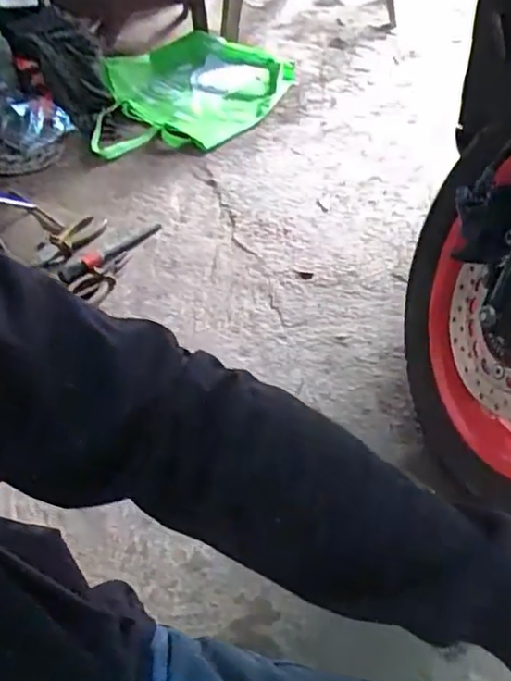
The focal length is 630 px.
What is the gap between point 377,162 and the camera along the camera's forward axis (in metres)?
1.360

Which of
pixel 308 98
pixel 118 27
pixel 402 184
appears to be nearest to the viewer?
pixel 402 184

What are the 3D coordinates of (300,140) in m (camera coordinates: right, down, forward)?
(0.097, -0.426, 1.387)

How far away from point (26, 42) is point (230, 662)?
1288 mm

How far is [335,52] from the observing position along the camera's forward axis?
1.584 metres

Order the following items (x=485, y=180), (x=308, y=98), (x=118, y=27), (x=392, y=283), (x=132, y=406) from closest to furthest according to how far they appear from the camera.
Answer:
(x=132, y=406) < (x=485, y=180) < (x=392, y=283) < (x=308, y=98) < (x=118, y=27)

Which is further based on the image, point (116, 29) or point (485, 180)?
point (116, 29)

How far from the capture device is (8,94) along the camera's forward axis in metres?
1.350

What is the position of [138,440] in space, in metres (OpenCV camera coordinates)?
(-0.063, 0.055, 0.339)

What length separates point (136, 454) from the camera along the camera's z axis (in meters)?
0.344

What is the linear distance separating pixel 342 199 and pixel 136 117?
48.7 cm

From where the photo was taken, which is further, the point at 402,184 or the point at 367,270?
the point at 402,184

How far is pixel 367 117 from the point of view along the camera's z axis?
1445 millimetres

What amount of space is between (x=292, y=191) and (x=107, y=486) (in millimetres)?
1021

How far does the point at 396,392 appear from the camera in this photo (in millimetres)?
947

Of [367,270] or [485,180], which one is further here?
[367,270]

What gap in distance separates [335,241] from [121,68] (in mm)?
661

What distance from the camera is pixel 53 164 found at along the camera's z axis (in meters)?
1.328

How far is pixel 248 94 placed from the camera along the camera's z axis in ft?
4.822

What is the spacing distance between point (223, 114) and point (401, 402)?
33.69 inches

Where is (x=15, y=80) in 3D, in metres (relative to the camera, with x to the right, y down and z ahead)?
(-0.485, -0.524, 1.347)

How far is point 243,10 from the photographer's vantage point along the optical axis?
171.4cm

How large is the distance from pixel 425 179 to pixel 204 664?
108.9cm
